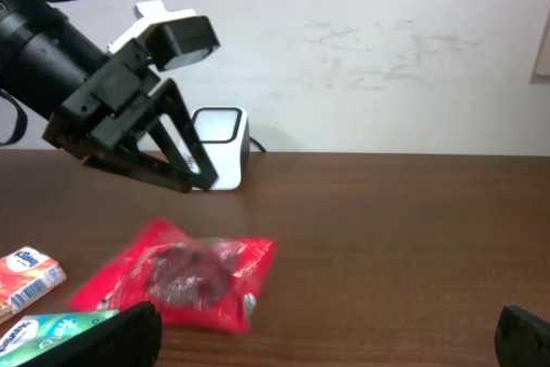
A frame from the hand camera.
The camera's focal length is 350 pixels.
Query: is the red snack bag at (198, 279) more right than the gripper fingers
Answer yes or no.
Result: no
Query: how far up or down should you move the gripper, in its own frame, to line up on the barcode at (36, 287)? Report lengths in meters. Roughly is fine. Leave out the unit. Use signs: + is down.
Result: 0.14
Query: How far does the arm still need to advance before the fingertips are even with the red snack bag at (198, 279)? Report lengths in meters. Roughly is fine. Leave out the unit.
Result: 0.16
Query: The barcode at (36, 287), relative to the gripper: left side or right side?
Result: left
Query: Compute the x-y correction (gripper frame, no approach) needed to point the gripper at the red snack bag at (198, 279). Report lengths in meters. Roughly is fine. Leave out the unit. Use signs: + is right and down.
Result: (-0.11, 0.11)
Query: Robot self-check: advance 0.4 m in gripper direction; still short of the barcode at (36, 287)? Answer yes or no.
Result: no
